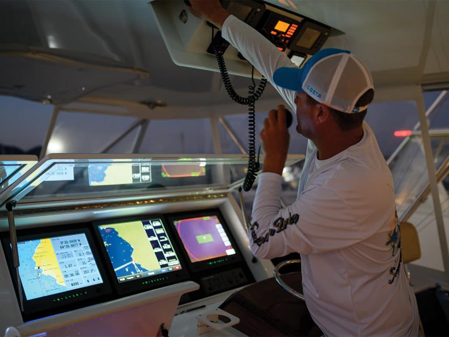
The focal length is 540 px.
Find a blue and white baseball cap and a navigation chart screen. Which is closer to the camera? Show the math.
Blue and white baseball cap: pixel (329, 79), depth ≈ 137.5 cm
Navigation chart screen: pixel (57, 265), depth ≈ 173.6 cm
Compare the depths: 137.5 < 173.6
Closer to the camera: blue and white baseball cap
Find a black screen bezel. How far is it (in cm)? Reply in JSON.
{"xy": [148, 279], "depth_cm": 190.4}
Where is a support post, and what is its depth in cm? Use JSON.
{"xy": [15, 247], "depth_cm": 158.8}
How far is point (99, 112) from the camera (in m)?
1.957
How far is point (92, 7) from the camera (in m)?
1.735
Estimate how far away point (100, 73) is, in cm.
192.0
